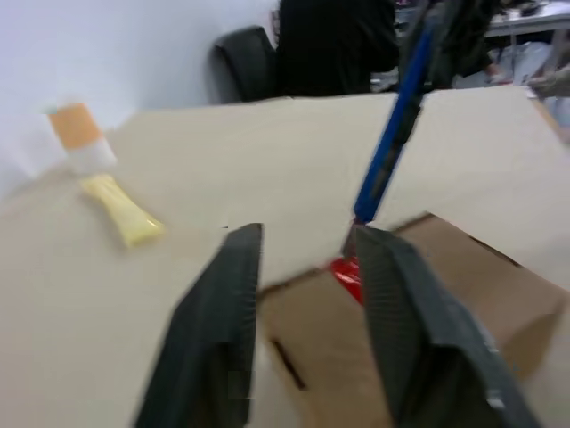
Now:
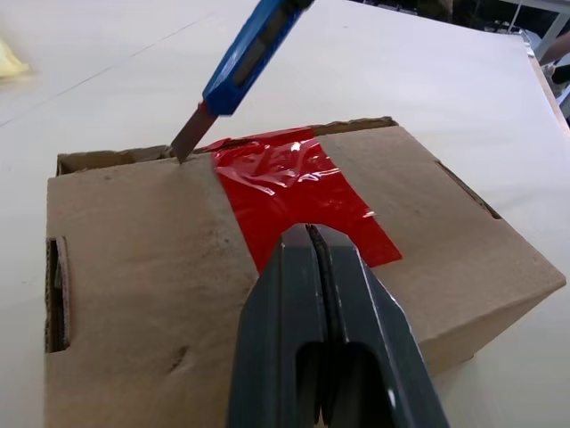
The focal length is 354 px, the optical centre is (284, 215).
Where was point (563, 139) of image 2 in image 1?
out of view
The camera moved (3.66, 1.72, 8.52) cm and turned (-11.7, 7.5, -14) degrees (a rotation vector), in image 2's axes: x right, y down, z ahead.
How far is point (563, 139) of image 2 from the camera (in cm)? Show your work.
Same point in image 1: out of view, so can't triangulate
Depth: about 32.2 cm
